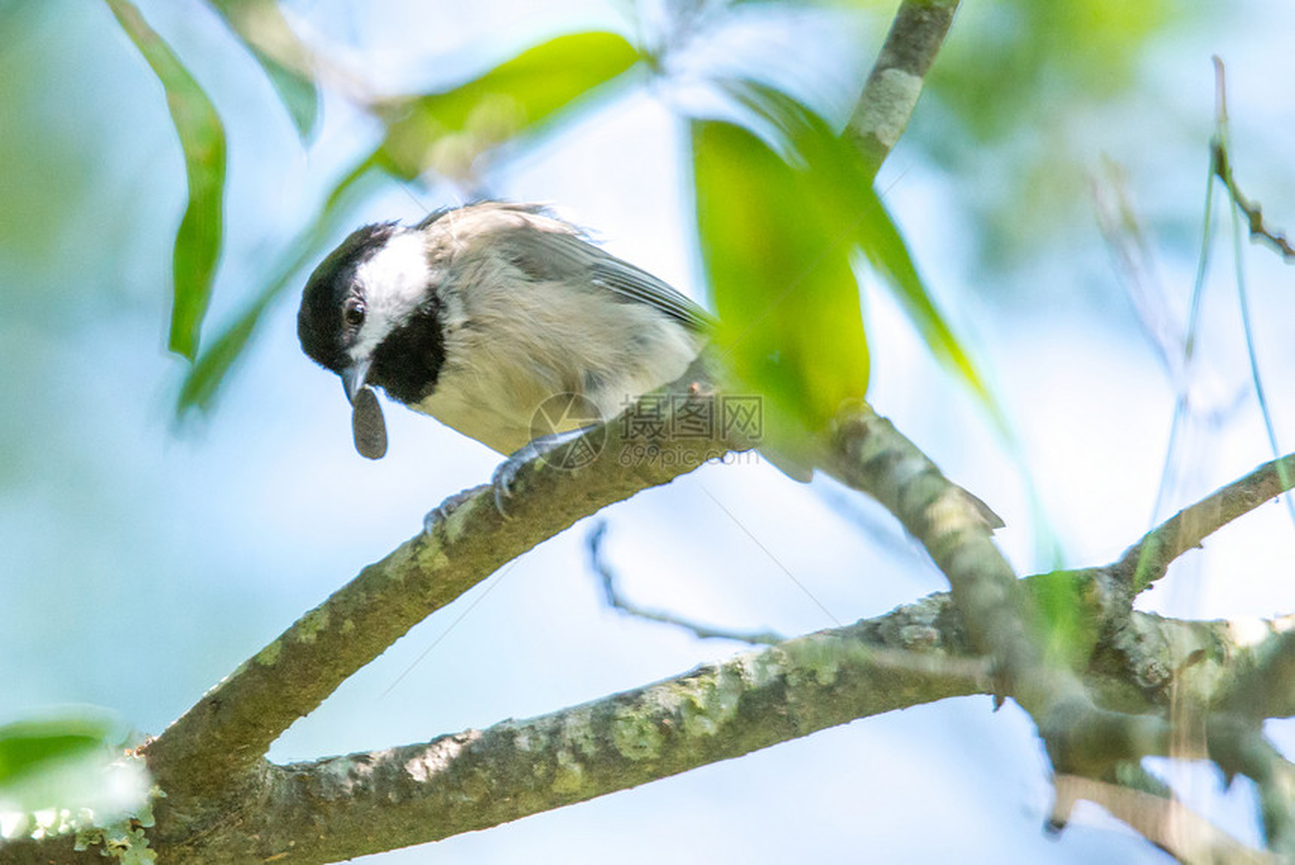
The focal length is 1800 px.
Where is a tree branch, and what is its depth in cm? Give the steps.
Pixel: (408, 597)
Endpoints: (155, 769), (711, 389)
Size in pixels = sqrt((711 - 155)**2 + (769 - 389)**2) = 673 px
True size ~ 8.9 cm
Depth = focal length * true size / size in pixels = 1800 * 8.9 / 673 = 23.8 cm
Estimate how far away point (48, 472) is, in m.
0.41
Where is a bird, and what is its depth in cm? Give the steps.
Pixel: (493, 327)
Endpoints: (300, 315), (706, 339)
Size in pixels = sqrt((706 - 300)**2 + (339 - 315)**2) = 407 px
True size ~ 7.1 cm
Depth = focal length * true size / size in pixels = 1800 * 7.1 / 407 = 31.4 cm
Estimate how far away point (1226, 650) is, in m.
0.23
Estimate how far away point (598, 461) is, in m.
0.23
